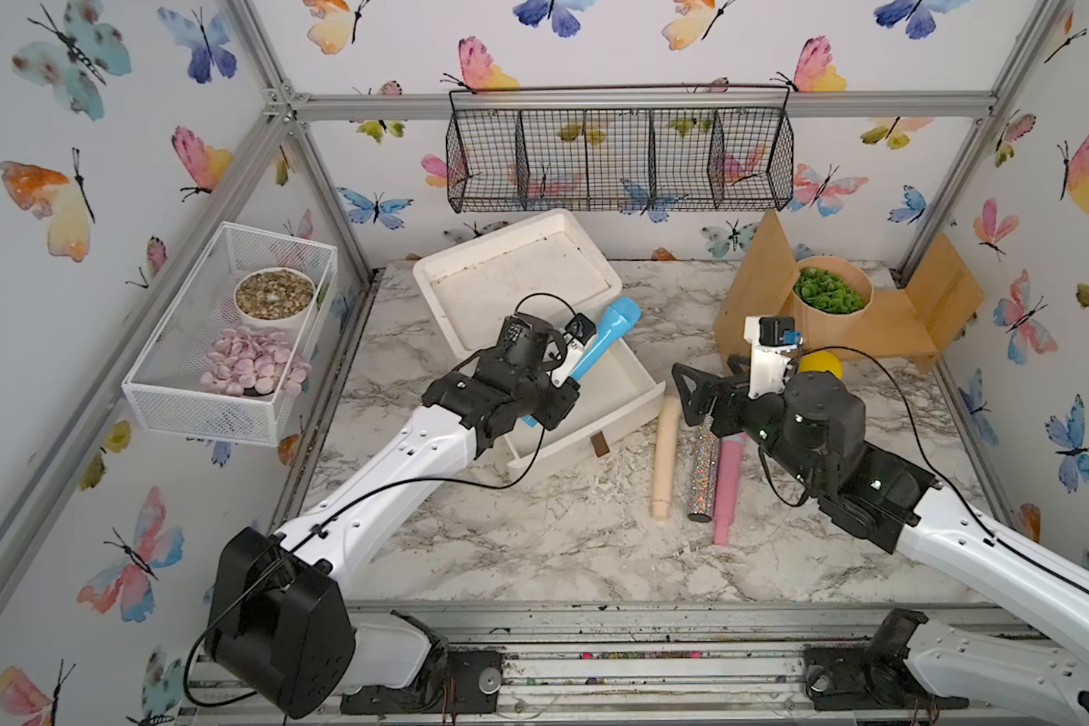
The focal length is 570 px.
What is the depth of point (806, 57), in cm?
92.5
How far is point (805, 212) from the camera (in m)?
1.164
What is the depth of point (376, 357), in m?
1.095
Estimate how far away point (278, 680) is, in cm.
41.1
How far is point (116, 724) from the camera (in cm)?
66.0
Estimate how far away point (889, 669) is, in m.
0.653
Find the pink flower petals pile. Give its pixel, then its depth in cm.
(245, 361), 63.7 cm
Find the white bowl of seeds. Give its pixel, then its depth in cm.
(267, 296), 73.5 cm
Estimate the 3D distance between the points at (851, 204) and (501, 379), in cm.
85.1
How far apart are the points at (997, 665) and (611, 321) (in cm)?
57.0
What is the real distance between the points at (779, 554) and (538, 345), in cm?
51.7
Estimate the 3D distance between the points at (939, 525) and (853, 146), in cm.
76.3
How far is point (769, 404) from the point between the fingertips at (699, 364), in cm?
12.2
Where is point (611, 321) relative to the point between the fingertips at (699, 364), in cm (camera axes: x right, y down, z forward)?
-11.2, -5.5, 9.7
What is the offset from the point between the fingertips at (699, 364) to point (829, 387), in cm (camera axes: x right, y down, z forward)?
9.4, 1.1, -18.4
